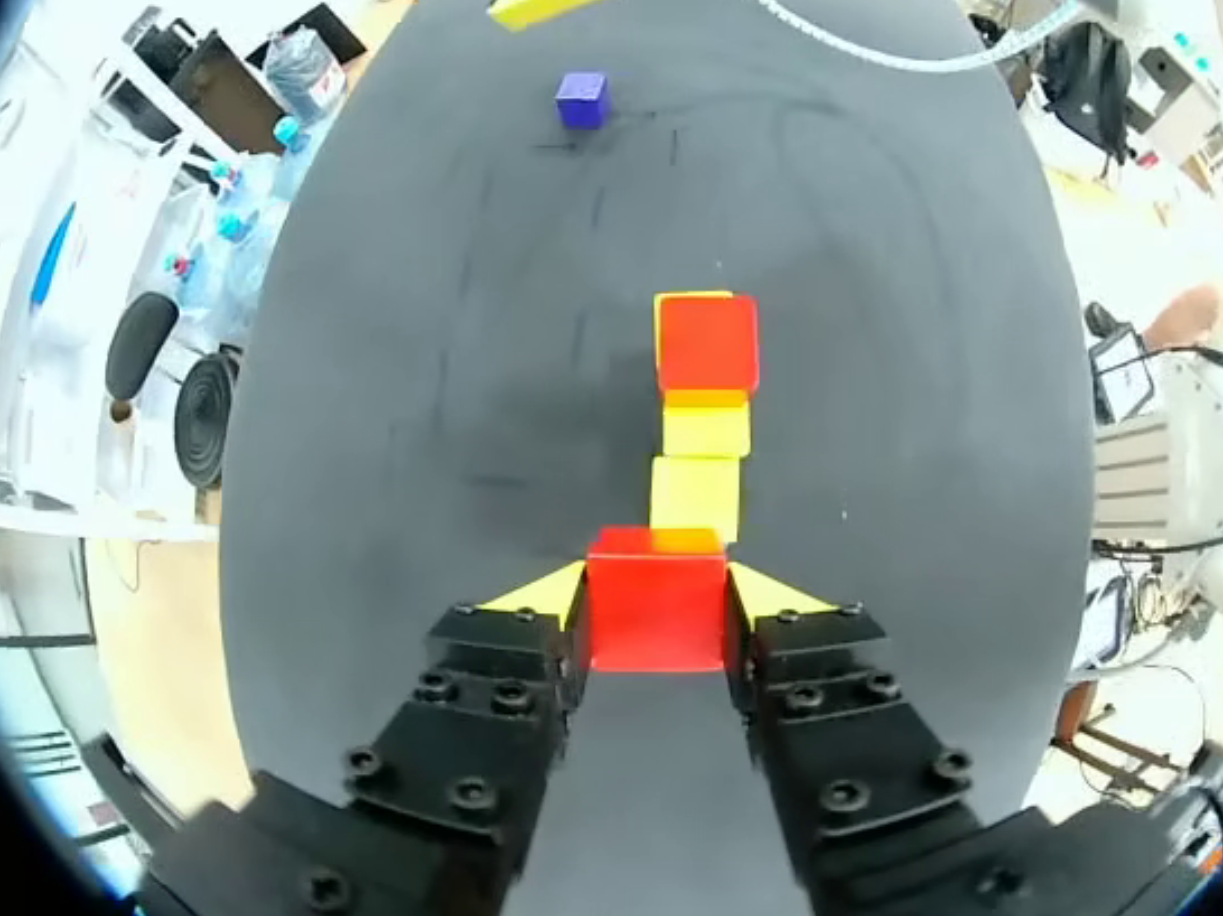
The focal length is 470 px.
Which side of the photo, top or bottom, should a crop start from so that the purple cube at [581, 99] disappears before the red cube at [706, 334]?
top
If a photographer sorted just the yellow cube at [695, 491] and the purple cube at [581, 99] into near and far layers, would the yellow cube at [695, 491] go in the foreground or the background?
the foreground
